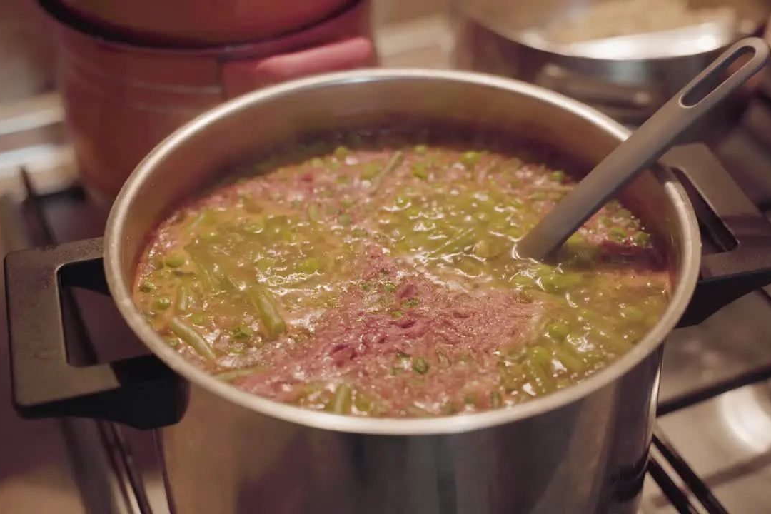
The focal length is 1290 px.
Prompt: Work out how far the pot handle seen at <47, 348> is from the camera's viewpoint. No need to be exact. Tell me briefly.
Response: Around 51 cm.

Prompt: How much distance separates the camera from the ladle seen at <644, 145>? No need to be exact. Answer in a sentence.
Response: The ladle seen at <644, 145> sits about 57 cm away.

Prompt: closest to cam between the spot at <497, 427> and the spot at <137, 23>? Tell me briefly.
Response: Looks like the spot at <497, 427>.

